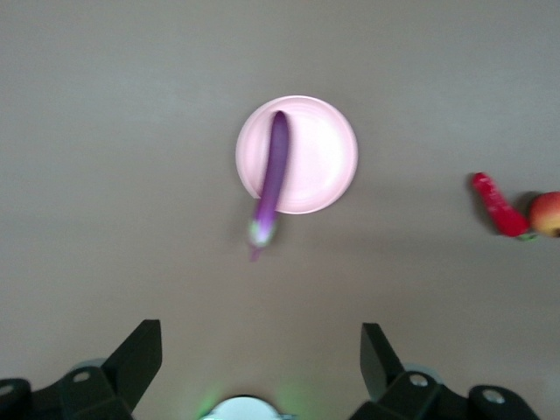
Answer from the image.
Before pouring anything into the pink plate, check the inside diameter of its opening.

Approximately 18.8cm

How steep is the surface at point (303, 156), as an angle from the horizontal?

Approximately 1°

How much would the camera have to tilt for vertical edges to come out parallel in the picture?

Approximately 78°

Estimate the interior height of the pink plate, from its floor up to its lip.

Approximately 1.9cm

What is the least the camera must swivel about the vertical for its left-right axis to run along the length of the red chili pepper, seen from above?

Approximately 45°

